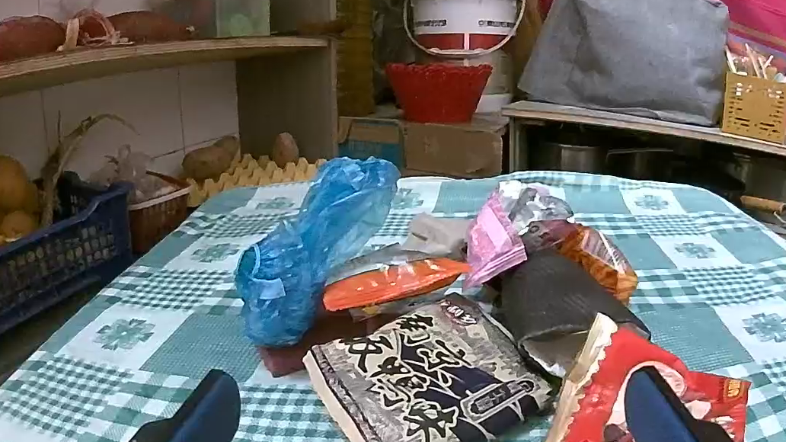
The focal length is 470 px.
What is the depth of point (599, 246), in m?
0.294
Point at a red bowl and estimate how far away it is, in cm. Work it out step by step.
Pixel: (438, 89)
Edges: (393, 92), (483, 92)
Size in the image = 483 - 393 = 90 px
True size ≈ 19.3 cm
Distance = focal length * true size / size in the image = 470 * 19.3 / 90 = 100.8 cm
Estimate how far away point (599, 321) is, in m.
0.229
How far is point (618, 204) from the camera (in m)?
0.559
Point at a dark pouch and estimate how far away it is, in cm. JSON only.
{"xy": [560, 299], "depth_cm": 25.2}
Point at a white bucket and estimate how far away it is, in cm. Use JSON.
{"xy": [464, 9], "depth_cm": 104.8}
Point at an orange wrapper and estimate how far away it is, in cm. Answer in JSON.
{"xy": [392, 283], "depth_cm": 26.8}
